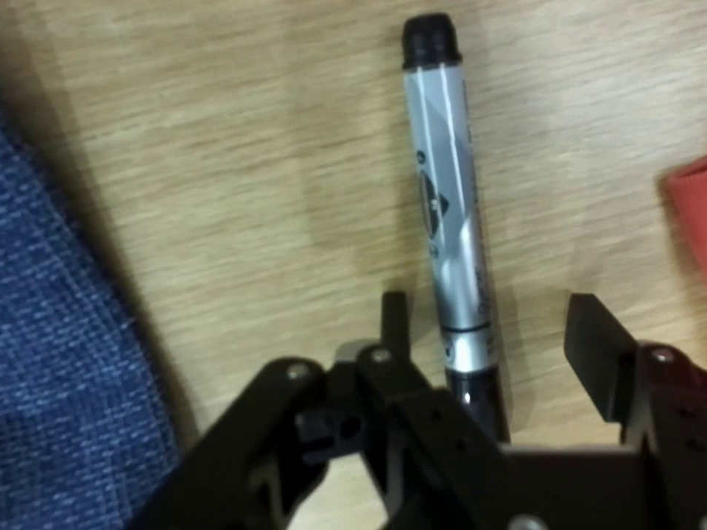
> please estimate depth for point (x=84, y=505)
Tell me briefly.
16.7 centimeters or so.
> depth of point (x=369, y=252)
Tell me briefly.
Roughly 16.4 centimeters.
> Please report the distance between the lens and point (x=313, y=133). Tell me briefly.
About 15.3 centimeters.
